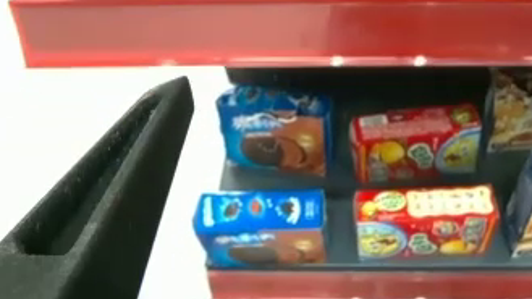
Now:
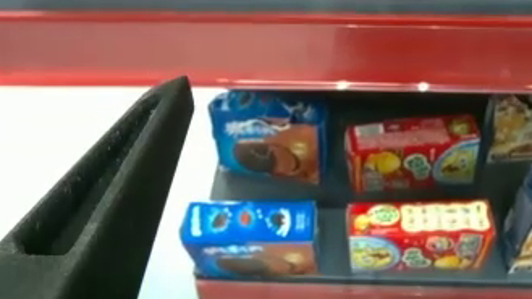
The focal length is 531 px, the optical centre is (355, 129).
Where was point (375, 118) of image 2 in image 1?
[380, 109]
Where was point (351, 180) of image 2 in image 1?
[357, 171]
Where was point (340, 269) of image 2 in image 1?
[348, 256]
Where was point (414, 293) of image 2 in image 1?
[416, 278]
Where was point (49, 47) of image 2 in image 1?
[80, 31]
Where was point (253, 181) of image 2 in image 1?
[260, 175]
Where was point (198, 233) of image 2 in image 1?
[210, 223]
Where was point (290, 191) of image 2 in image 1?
[297, 182]
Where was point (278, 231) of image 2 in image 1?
[289, 219]
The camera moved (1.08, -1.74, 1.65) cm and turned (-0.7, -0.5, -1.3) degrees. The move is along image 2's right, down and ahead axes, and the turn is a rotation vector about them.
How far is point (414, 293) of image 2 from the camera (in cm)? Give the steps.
Same point in image 1: (416, 278)
Lens distortion: small
With the camera's turn undone = (416, 278) rotated by (0.7, 0.5, 1.3) degrees = (417, 273)
Shift in y = 273 - 293 = -20 px
Pixels from centre = 273 - 129 = 144 px
Depth = (focal length × move down - pixels from centre × move ahead) / shift = (531 × (-1.74) - 144 × 1.65) / (-20) = (-923.94 - 237.6) / (-20) = -1161.54 / (-20) = 58.1 cm
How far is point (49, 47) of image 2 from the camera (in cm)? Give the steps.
Same point in image 1: (80, 31)
Lens distortion: small
With the camera's turn undone = (80, 31) rotated by (0.7, 0.5, 1.3) degrees = (88, 19)
Shift in x = 88 - 49 = 39 px
Pixels from centre = 88 - 355 = -267 px
Depth = (focal length × move right - pixels from centre × move ahead) / shift = (531 × 1.08 - (-267) × 1.65) / 39 = (573.48 - (-440.55)) / 39 = 1014.03 / 39 = 26.0 cm
